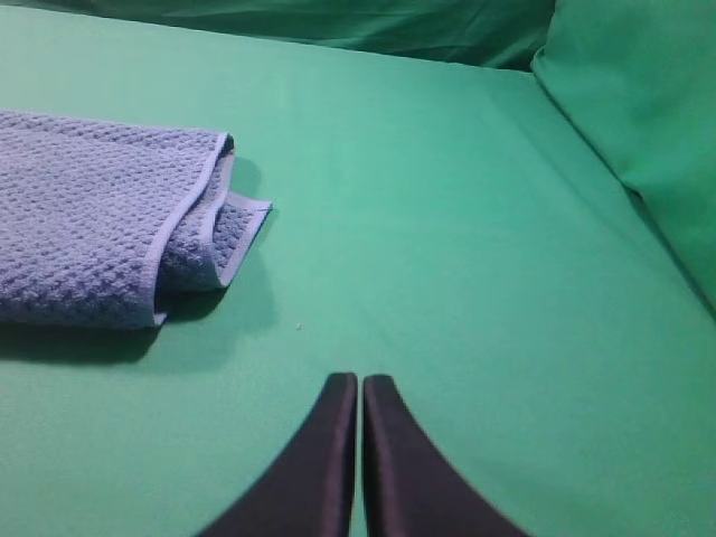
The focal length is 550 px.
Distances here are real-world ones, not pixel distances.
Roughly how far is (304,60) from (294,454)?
0.579 m

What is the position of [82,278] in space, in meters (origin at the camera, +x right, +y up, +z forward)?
(-0.132, -0.011, 0.266)

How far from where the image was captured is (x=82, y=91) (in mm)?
492

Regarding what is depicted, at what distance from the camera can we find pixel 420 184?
0.429 metres

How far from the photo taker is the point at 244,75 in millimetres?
559

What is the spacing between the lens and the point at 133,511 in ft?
0.709

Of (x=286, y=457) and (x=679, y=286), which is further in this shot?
(x=679, y=286)

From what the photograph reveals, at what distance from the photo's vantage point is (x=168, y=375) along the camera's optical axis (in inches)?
10.49

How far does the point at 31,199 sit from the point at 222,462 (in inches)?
7.83

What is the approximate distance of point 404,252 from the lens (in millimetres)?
361

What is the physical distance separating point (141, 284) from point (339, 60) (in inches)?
16.91

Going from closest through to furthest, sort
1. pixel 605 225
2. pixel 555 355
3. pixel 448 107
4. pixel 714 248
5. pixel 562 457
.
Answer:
pixel 562 457 → pixel 555 355 → pixel 714 248 → pixel 605 225 → pixel 448 107

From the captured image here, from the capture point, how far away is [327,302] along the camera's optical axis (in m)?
0.317

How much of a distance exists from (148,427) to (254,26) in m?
0.567

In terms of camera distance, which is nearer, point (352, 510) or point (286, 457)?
point (286, 457)

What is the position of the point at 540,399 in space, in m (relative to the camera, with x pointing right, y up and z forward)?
(0.092, -0.073, 0.280)

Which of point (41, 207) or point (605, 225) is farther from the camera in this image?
point (605, 225)

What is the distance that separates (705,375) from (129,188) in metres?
0.349

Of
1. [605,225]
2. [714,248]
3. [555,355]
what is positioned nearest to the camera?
[555,355]

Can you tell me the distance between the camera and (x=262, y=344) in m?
0.288

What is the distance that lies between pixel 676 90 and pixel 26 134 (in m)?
0.462

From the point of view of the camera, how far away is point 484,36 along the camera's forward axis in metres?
0.667

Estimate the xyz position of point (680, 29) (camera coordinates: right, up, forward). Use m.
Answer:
(0.235, 0.164, 0.404)
